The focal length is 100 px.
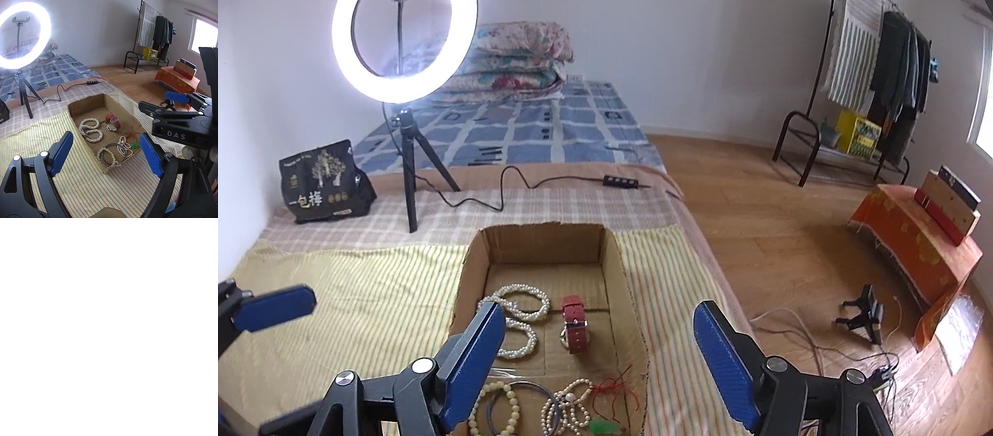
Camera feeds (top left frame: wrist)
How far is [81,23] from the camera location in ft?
3.795

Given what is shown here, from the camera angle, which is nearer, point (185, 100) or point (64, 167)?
point (185, 100)

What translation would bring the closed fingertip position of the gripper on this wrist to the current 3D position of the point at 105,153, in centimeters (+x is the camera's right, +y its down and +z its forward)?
(-0.6, 10.1, 15.7)

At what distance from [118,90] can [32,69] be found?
0.906 metres

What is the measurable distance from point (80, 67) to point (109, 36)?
122.0 cm

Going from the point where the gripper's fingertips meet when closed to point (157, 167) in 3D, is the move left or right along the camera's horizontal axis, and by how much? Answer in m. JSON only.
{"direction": "right", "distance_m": 0.045}

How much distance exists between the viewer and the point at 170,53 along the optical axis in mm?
2246

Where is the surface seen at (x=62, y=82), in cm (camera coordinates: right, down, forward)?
(-30.2, -17.1, 61.8)

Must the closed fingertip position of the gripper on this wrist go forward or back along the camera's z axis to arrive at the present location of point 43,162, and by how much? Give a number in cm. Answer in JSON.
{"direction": "back", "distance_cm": 7.1}

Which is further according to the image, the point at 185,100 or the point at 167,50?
the point at 167,50

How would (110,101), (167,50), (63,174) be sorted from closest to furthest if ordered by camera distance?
1. (63,174)
2. (110,101)
3. (167,50)

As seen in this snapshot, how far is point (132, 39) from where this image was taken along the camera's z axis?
1.873 m

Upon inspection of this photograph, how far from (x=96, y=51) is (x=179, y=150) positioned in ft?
6.145

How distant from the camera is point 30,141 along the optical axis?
26.7 cm

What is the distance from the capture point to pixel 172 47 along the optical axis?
6.931ft

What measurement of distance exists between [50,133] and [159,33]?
239.4 cm

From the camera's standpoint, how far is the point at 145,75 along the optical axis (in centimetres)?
181.0

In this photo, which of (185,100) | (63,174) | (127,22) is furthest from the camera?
(127,22)

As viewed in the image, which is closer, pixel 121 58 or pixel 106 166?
pixel 106 166

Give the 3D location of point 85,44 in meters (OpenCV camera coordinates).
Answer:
(-0.387, -1.072, 1.458)

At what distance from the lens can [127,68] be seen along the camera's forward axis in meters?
1.982

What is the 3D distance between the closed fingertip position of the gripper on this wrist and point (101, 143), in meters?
0.201

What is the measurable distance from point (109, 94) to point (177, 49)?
2.887 meters

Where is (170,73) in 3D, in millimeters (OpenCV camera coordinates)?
(955, -530, 1312)

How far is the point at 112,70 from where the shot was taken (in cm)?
177.2

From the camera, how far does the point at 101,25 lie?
134.1 centimetres

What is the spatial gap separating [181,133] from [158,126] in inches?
1.07
